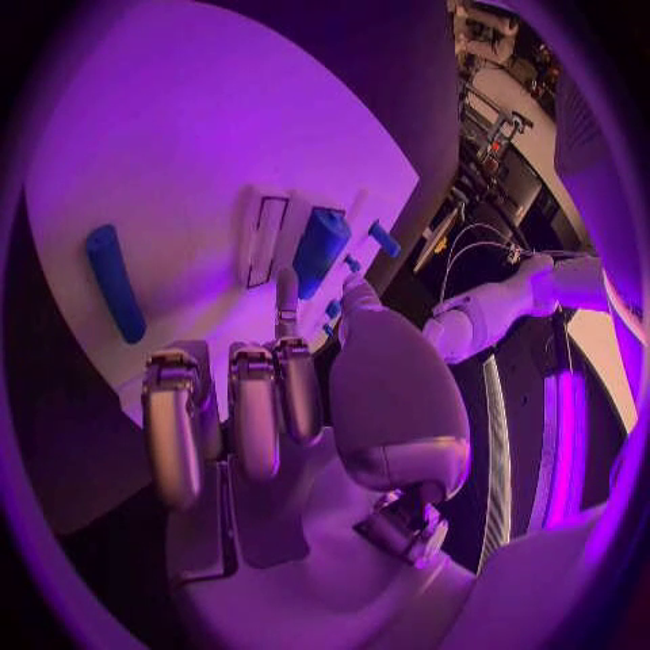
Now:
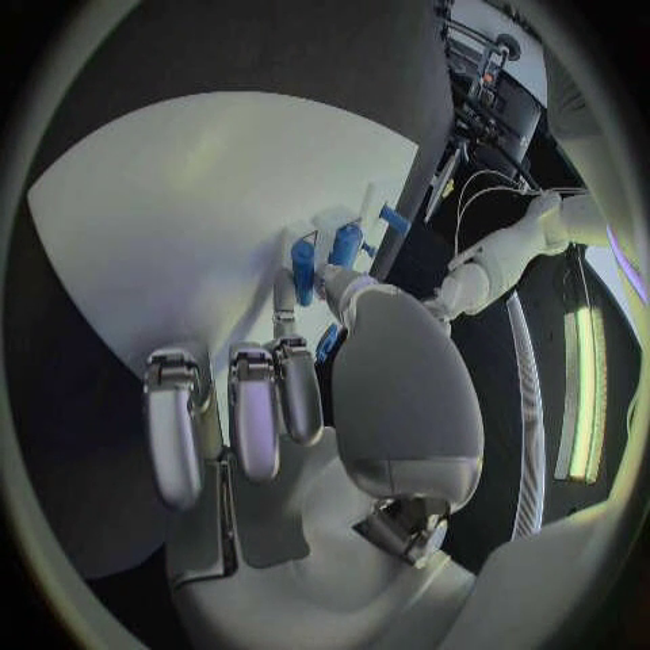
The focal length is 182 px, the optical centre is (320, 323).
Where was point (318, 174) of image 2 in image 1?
[309, 143]
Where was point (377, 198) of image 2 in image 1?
[370, 211]
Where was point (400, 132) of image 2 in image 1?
[404, 151]
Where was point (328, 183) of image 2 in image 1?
[318, 161]
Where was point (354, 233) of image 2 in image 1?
[338, 223]
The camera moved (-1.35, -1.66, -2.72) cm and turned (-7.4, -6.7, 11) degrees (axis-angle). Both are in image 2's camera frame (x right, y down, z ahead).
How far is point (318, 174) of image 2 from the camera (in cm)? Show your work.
Same point in image 1: (309, 143)
Lens distortion: too large to triangulate
Estimated depth ≈ 10.7 cm
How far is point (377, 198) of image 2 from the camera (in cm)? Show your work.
Same point in image 1: (370, 211)
Lens distortion: too large to triangulate
Estimated depth ≈ 19.8 cm
